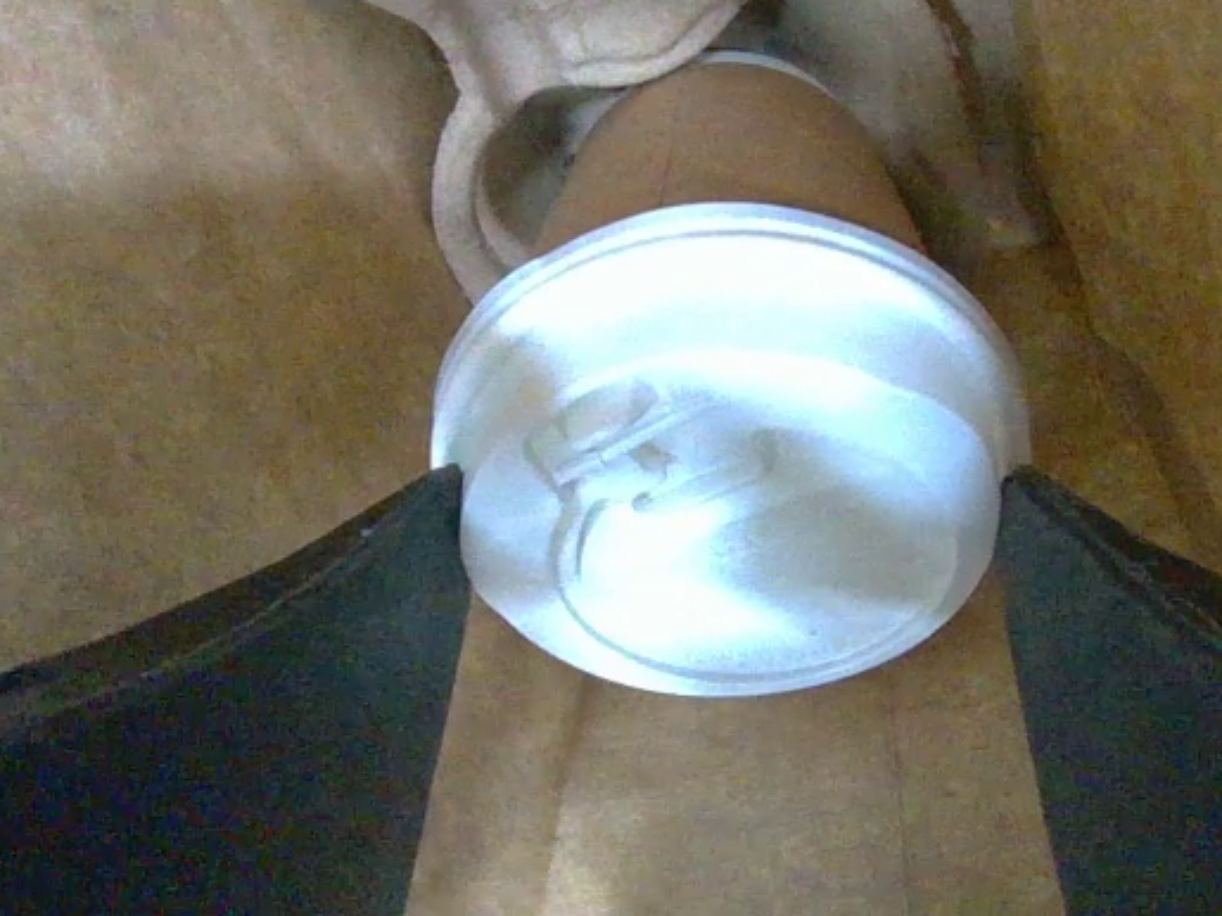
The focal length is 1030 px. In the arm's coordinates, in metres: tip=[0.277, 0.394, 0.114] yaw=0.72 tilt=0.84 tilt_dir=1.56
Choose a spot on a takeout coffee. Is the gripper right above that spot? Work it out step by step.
Takeout coffee: pixel (732, 430)
Spot straight below the gripper: (732, 484)
Gap right in the image ≈ -0.009 m
Gap up in the image ≈ 0.014 m
Image right, in the arm's axes = (cos(yaw), sin(yaw)) = (cos(0.72), sin(0.72)) = (0.752, 0.659)
Image up, in the arm's axes = (-sin(yaw), cos(yaw)) = (-0.659, 0.752)
Move = gap right × image right + gap up × image up = -0.009 × (0.752, 0.659) + 0.014 × (-0.659, 0.752) = (-0.016, 0.005) m
Goal = tip + move = (0.277, 0.394) + (-0.016, 0.005) = (0.261, 0.399) m
Distance to move = √((-0.016)² + 0.005²) = 0.017 m
Lined up (within 0.02 m)? 0.017 < 0.02, so yes
